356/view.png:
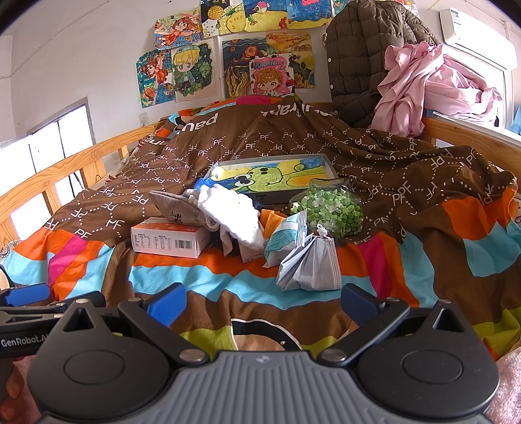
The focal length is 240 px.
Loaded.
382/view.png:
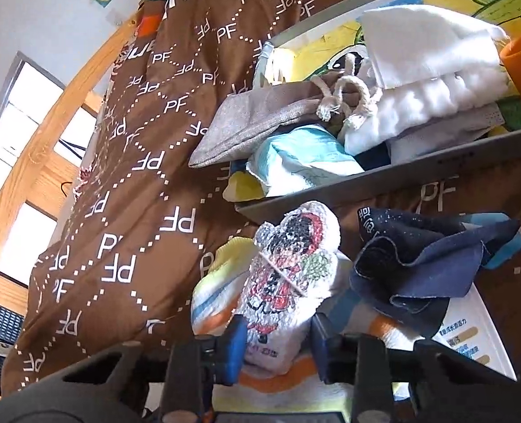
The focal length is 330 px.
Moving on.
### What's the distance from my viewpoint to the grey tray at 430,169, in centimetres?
Approximately 18.7 centimeters.

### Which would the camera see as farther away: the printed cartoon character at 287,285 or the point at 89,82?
The point at 89,82 is further away.

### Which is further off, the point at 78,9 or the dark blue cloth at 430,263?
That's the point at 78,9.

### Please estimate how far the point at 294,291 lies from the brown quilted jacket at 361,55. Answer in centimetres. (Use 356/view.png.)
Close to 99.8 centimeters.

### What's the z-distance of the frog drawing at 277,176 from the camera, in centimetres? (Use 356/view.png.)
About 69.9 centimeters.

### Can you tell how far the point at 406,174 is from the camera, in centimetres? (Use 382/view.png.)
Approximately 19.4 centimeters.

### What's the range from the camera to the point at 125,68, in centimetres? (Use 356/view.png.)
Around 116.2 centimeters.

